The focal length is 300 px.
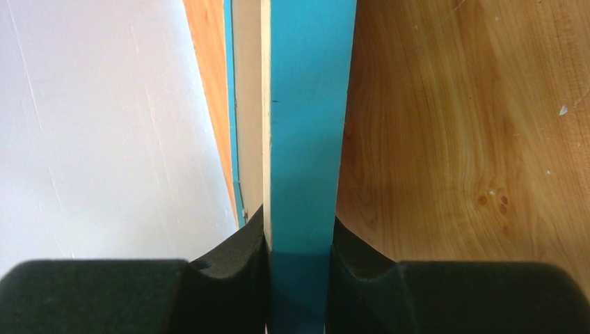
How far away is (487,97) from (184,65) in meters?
0.51

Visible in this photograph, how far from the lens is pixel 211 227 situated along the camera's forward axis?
534 mm

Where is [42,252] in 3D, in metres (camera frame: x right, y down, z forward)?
(-0.357, 0.115, 0.411)

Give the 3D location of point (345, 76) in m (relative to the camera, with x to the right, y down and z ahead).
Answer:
(0.011, -0.023, 0.074)

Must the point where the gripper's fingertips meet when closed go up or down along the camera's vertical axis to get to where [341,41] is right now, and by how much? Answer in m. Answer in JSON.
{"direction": "up", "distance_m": 0.049}

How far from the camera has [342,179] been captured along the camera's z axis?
265 millimetres

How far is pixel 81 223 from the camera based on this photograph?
1.436ft

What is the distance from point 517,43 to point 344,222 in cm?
18.4

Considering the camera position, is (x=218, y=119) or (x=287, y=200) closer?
(x=287, y=200)

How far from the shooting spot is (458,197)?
179 mm

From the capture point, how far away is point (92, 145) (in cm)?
45.4

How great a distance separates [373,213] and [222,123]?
31.6 centimetres

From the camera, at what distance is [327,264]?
3.66 inches

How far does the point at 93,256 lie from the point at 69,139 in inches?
6.96

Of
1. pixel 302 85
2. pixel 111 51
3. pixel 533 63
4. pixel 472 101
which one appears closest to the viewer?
pixel 302 85

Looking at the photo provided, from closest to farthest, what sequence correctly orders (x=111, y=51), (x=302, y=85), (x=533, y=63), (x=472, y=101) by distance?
(x=302, y=85), (x=533, y=63), (x=472, y=101), (x=111, y=51)

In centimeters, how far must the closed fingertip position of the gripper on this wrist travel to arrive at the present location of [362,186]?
10.9

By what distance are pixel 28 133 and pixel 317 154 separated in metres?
0.51

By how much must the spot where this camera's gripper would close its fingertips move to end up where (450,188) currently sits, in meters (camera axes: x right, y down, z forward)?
(0.092, -0.007, 0.033)

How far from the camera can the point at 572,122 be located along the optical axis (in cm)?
12.9

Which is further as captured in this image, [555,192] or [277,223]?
[555,192]

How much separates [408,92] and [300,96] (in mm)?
141

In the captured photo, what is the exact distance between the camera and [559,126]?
133 millimetres

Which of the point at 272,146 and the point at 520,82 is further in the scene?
the point at 520,82

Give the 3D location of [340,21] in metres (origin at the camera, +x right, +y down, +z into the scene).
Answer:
(0.009, -0.035, 0.070)

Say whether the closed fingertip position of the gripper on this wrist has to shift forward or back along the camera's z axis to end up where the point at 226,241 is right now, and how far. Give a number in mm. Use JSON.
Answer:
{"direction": "back", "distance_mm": 55}

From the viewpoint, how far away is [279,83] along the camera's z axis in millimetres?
72
